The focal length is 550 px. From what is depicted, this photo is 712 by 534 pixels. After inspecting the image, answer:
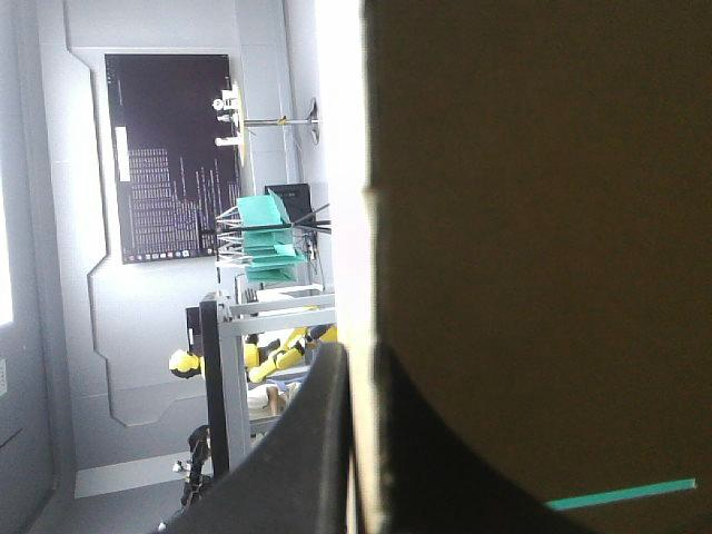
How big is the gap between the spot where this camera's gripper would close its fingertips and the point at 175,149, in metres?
5.672

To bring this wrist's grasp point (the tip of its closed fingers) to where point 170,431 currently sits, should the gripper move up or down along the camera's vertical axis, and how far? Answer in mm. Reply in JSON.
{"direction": "down", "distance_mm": 1829}

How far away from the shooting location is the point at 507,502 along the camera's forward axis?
0.208ft

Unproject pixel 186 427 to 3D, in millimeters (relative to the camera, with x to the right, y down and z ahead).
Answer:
(-1615, 1838, 5405)

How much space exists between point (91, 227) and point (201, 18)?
2334 mm

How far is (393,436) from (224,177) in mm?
5613

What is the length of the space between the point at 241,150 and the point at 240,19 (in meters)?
1.356

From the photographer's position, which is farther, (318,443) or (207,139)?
(207,139)

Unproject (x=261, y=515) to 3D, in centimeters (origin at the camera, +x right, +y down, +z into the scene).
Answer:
(-1.0, 3.0, 6.1)

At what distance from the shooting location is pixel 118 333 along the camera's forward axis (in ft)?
17.448

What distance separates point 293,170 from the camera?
221.36 inches

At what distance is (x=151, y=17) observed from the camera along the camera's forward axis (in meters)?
5.465

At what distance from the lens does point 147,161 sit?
5381 millimetres

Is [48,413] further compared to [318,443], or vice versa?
[48,413]

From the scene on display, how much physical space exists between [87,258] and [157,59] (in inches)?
80.47

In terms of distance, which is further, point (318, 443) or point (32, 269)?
point (32, 269)

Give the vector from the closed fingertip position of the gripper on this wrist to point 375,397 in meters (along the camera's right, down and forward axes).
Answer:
(0.002, -0.005, -0.029)

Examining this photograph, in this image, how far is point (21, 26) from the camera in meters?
5.077

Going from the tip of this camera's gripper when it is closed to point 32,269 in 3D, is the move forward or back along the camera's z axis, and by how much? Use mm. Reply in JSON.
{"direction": "forward", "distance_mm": 4868}

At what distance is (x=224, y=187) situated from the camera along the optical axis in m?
5.502

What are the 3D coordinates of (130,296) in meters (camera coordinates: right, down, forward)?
(-2.133, 0.549, 5.337)

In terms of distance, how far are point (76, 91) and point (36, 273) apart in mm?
1752

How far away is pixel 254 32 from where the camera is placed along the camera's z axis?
5619 millimetres

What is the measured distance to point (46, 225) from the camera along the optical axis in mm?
5146

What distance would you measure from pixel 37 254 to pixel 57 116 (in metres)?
1.322
